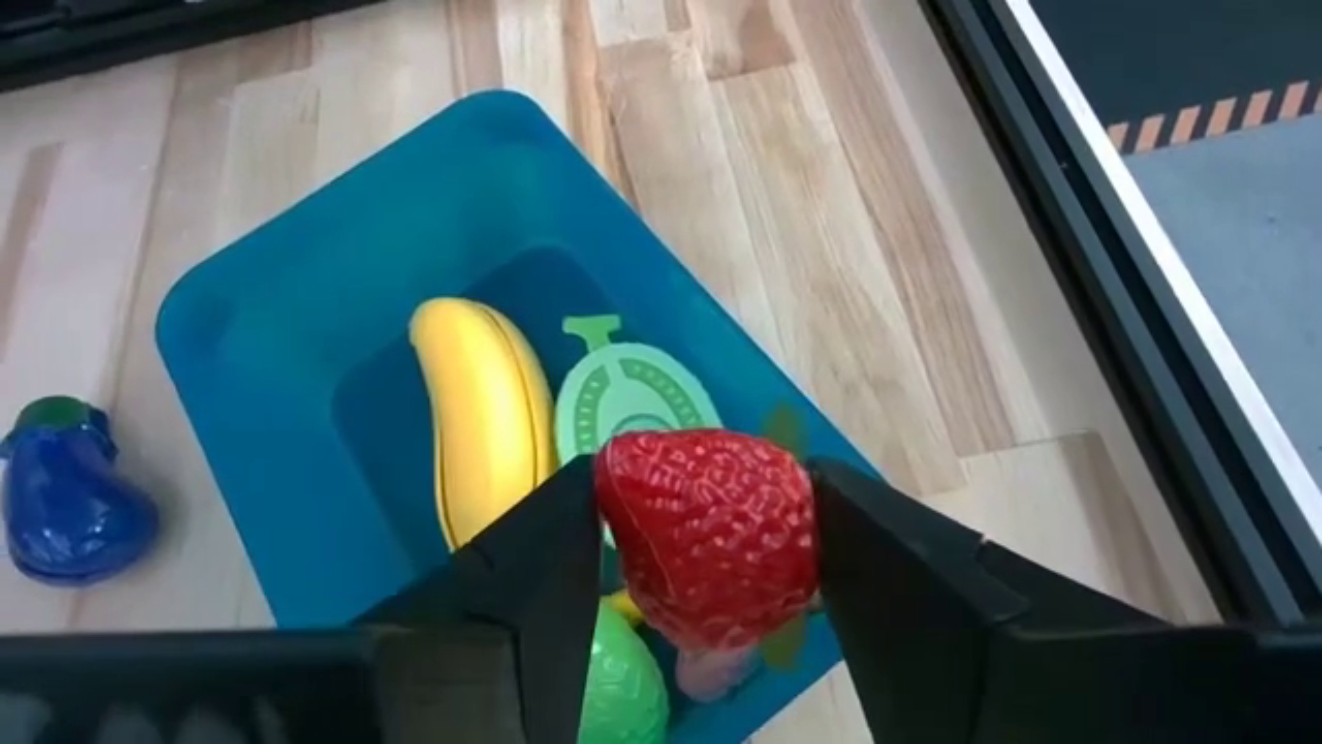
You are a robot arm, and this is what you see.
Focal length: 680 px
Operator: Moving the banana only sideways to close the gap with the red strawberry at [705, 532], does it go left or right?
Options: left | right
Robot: right
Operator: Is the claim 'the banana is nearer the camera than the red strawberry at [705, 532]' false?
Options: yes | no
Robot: yes
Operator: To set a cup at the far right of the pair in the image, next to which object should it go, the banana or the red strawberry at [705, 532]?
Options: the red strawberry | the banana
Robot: the red strawberry
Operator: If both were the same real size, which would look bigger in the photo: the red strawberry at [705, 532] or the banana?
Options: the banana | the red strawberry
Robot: the red strawberry
